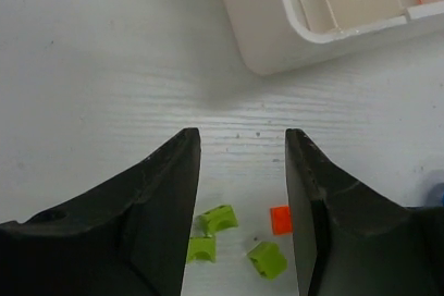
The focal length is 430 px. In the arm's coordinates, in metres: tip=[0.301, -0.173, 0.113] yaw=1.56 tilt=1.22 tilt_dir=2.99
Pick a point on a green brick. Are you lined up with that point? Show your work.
Green brick: pixel (268, 260)
Where the gripper would land if lowered straight down: (185, 172)
Offset right in the picture ≈ 0.047 m
Offset up in the picture ≈ -0.049 m
Picture right, in the arm's axes = (cos(yaw), sin(yaw)) = (cos(1.56), sin(1.56)) = (0.011, 1.000)
Picture up, in the arm's axes = (-sin(yaw), cos(yaw)) = (-1.000, 0.011)
Move = offset right × picture right + offset up × picture up = 0.047 × (0.011, 1.000) + (-0.049) × (-1.000, 0.011) = (0.050, 0.046) m
New position = tip + move = (0.301, -0.173) + (0.050, 0.046) = (0.351, -0.127) m
Length of the move = √(0.050² + 0.046²) = 0.068 m
Lined up (within 0.02 m)? 0.068 ≥ 0.02, so no
